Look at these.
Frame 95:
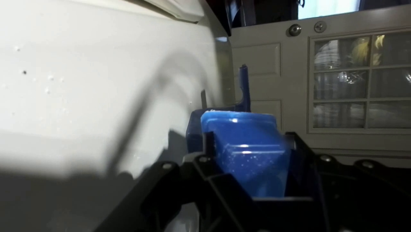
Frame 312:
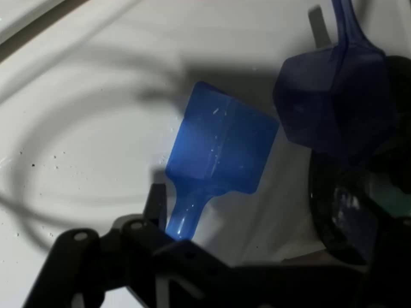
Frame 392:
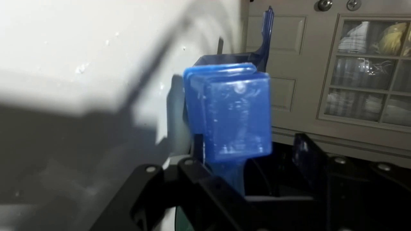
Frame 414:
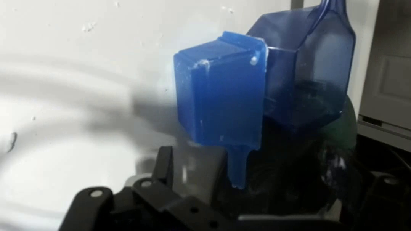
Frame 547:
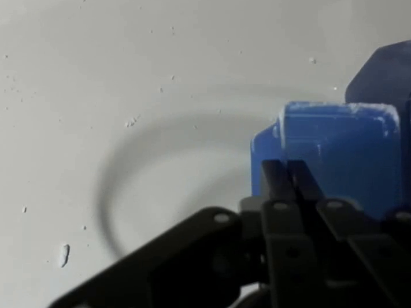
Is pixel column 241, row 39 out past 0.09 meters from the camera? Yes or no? yes
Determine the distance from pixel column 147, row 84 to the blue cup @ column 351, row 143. 0.109 meters
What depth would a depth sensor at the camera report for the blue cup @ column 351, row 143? 0.177 meters
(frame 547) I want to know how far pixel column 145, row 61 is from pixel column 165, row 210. 0.085 meters
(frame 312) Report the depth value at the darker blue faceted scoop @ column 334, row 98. 0.230 meters
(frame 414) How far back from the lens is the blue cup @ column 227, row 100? 0.178 meters
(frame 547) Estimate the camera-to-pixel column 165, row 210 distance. 0.245 meters
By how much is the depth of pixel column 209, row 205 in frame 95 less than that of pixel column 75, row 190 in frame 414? 0.094 meters
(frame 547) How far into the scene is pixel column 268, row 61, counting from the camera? 0.237 meters
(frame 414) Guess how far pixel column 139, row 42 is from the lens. 0.189 meters
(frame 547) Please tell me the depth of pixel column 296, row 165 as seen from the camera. 0.158 meters
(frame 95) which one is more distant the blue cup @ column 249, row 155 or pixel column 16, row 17 the blue cup @ column 249, row 155
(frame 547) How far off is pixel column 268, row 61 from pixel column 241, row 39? 0.020 meters
